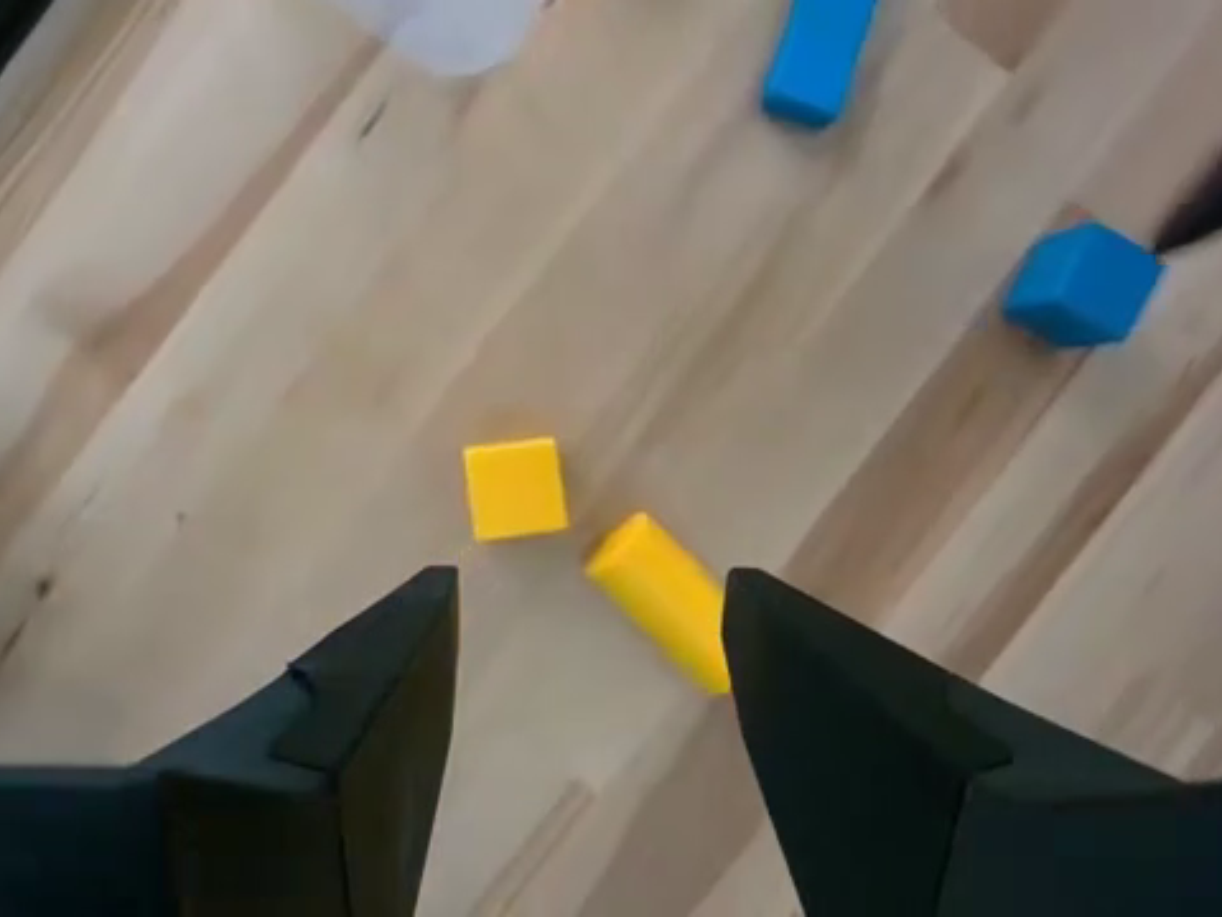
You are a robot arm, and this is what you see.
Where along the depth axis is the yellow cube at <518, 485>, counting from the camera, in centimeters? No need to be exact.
26cm.
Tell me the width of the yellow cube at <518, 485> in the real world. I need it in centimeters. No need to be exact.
3cm.
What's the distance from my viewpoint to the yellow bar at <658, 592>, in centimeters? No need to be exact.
27cm.
